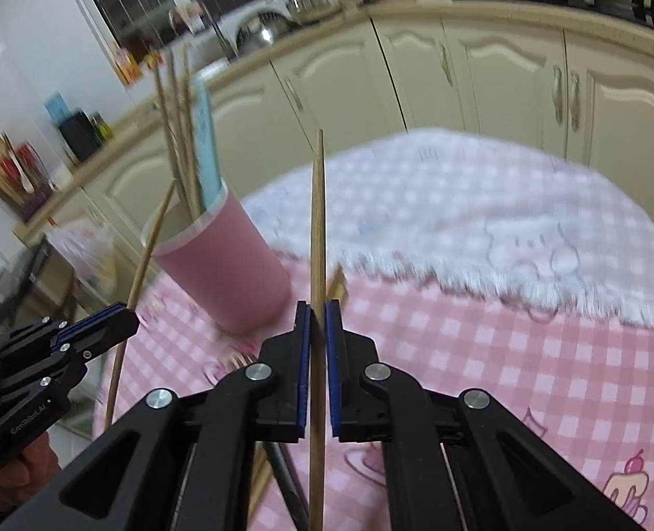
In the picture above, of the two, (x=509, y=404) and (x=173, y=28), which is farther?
(x=173, y=28)

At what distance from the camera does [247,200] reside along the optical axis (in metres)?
0.408

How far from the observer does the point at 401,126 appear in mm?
1309

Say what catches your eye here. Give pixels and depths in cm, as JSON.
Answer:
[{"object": "dark handle", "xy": [287, 475], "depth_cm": 17.2}, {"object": "cup", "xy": [228, 269], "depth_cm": 22.2}]

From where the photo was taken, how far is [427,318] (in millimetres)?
217

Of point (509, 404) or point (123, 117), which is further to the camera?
point (123, 117)

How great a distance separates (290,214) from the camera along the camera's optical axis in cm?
35.3

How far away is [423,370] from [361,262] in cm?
10.7

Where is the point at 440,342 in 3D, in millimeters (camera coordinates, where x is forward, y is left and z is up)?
(201, -76, -53)

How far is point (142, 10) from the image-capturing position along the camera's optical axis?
1.027 m

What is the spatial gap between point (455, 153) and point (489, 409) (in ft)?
1.006

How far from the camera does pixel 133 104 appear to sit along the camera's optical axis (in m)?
1.271

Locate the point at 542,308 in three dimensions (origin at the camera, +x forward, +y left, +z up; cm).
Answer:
(18.2, -14.7, -3.3)

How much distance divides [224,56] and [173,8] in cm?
42.8

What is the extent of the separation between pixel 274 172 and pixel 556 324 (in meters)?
1.185

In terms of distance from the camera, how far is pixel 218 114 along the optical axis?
99.2 cm

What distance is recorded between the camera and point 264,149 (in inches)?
44.91
